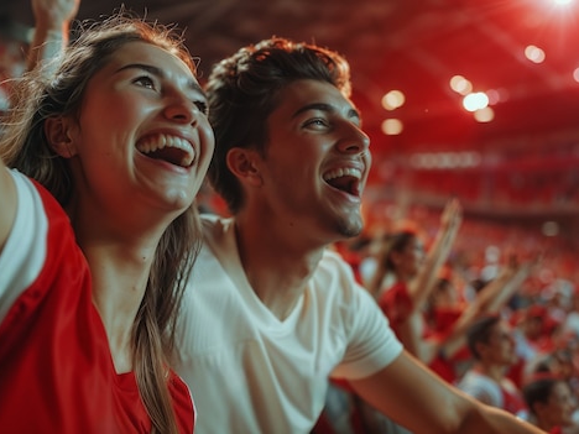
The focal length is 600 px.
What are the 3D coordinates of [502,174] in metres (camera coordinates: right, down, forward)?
(8.34, -1.65, 24.18)

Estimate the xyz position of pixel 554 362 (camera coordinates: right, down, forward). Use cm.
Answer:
(207, 114, 486)

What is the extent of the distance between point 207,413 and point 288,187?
0.69 meters

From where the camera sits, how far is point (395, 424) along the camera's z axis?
2.37 metres

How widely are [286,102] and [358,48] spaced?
8048mm

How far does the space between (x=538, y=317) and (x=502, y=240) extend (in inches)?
697

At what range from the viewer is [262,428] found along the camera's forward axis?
1761 millimetres

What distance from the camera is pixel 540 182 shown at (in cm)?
2308

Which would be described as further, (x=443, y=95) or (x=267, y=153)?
(x=443, y=95)

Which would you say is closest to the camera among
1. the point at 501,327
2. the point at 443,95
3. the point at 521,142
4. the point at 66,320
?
the point at 66,320

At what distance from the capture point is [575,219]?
2213 cm

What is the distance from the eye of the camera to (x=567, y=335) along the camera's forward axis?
22.8 ft

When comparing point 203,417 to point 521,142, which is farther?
point 521,142

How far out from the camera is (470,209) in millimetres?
25963

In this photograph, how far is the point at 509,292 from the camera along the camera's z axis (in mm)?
4278

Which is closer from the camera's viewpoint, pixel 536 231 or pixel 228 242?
pixel 228 242

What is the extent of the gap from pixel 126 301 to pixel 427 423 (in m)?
1.14

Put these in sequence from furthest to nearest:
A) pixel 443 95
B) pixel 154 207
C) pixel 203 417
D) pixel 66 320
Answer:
1. pixel 443 95
2. pixel 203 417
3. pixel 154 207
4. pixel 66 320

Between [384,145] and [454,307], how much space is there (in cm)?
196

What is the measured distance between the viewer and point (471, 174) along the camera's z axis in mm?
25616

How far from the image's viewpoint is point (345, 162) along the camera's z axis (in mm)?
1784

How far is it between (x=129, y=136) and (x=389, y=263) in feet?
9.96

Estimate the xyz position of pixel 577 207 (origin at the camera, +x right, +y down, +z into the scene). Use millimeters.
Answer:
(10005, -346, 21685)
